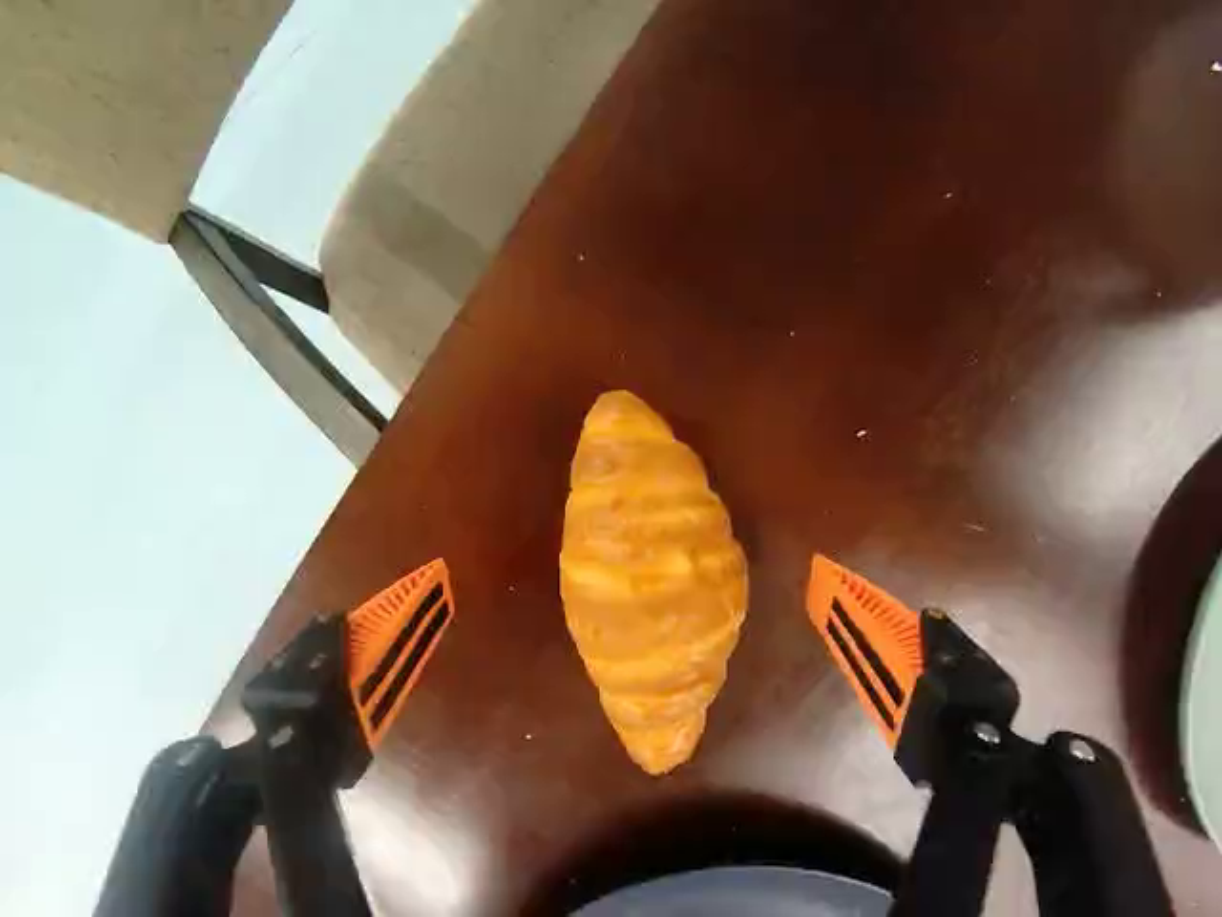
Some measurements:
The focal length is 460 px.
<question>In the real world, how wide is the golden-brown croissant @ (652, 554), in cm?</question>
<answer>6.4 centimeters.</answer>
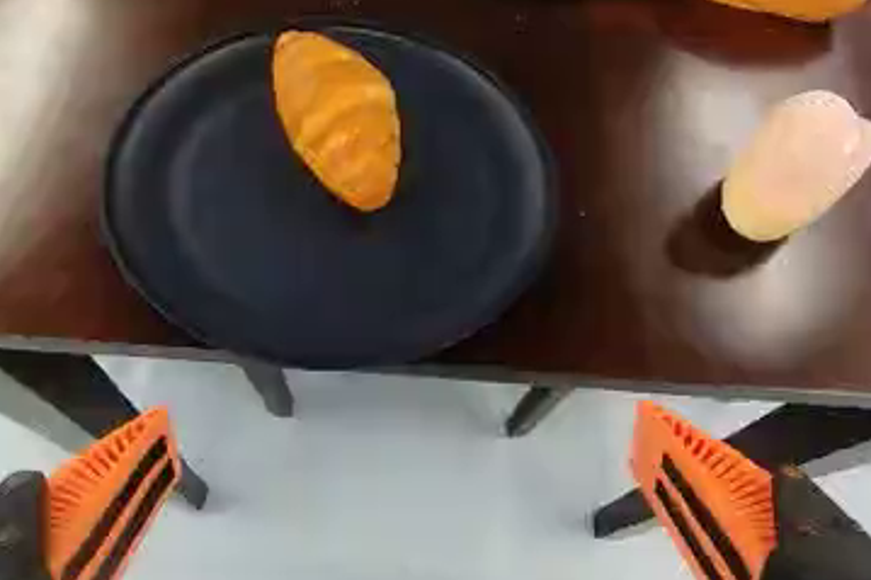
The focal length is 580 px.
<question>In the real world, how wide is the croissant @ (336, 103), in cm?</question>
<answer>6.6 centimeters.</answer>
